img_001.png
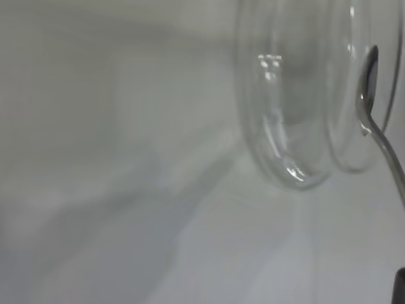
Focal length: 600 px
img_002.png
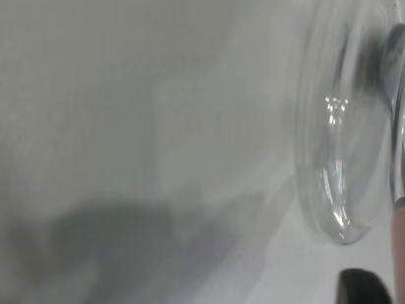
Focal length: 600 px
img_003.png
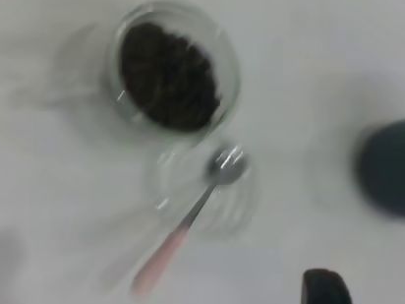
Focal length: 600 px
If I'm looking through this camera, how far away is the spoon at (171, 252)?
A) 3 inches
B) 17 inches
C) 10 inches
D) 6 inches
B)
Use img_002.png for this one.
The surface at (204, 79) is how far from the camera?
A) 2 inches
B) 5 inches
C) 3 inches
B)
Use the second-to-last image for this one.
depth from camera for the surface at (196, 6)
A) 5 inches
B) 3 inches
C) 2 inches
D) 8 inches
A)
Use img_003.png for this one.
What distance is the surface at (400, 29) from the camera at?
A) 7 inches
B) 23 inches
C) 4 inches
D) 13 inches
B)
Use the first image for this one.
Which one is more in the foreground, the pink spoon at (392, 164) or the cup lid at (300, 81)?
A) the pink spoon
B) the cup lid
B)
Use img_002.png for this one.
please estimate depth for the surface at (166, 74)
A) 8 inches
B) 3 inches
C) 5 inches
C)
